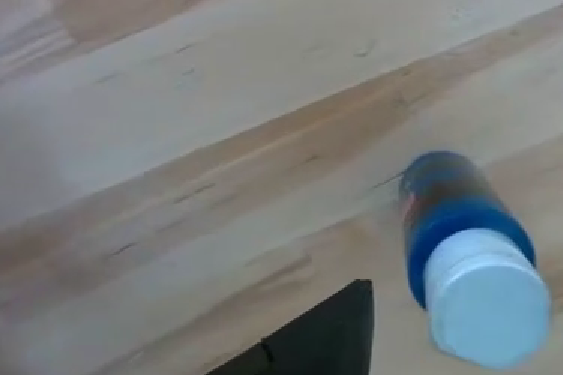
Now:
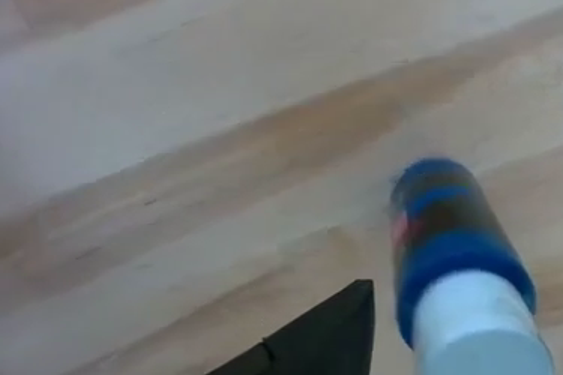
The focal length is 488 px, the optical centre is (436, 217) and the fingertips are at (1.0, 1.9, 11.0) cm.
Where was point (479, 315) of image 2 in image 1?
[485, 255]
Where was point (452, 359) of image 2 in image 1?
[459, 294]
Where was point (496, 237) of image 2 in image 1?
[498, 206]
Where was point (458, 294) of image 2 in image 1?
[463, 243]
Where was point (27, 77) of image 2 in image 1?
[68, 86]
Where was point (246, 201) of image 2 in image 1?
[266, 197]
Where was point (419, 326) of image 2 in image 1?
[429, 280]
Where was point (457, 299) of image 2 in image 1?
[462, 246]
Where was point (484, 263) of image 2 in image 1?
[487, 222]
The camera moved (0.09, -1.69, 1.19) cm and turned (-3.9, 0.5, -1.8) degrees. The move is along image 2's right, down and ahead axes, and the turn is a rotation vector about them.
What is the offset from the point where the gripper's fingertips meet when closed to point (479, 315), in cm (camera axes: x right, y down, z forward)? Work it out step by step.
In image 1: (485, 255)
Lens distortion: small
Corrected for the turn = (485, 255) rotated by (3.9, -0.5, 1.8) degrees = (480, 223)
Shift in y = 223 - 315 = -92 px
Pixels from centre = 223 - 217 = 6 px
Depth = (focal length * move down - pixels from centre * move ahead) / shift = (488 * (-1.69) - 6 * 1.19) / (-92) = (-824.72 - 7.14) / (-92) = -831.86 / (-92) = 9.0 cm
Right of the camera = (x - centre x) * depth / focal length = (479 - 436) * 9.0 / 488 = 0.8 cm
Down from the camera = (y - centre y) * depth / focal length = (315 - 217) * 9.0 / 488 = 1.8 cm
From the fingertips = (right, down, depth) - fingertips = (0.8, 1.8, 9.0) - (1.0, 1.9, 11.0) = (-0.2, -0.1, -2.0) cm
Is that point where the fingertips would close? yes
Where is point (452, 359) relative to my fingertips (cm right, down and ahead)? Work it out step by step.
In image 1: (459, 294)
Lens distortion: small
Corrected for the turn = (459, 294) rotated by (3.9, -0.5, 1.8) degrees = (453, 261)
Shift in y = 261 - 359 = -98 px
Pixels from centre = 261 - 217 = 44 px
Depth = (focal length * move down - pixels from centre * move ahead) / shift = (488 * (-1.69) - 44 * 1.19) / (-98) = (-824.72 - 52.36) / (-98) = -877.08 / (-98) = 8.9 cm
Right of the camera = (x - centre x) * depth / focal length = (452 - 436) * 8.9 / 488 = 0.3 cm
Down from the camera = (y - centre y) * depth / focal length = (359 - 217) * 8.9 / 488 = 2.6 cm
From the fingertips = (right, down, depth) - fingertips = (0.3, 2.6, 8.9) - (1.0, 1.9, 11.0) = (-0.7, 0.7, -2.1) cm
Is that point where the fingertips would close? yes
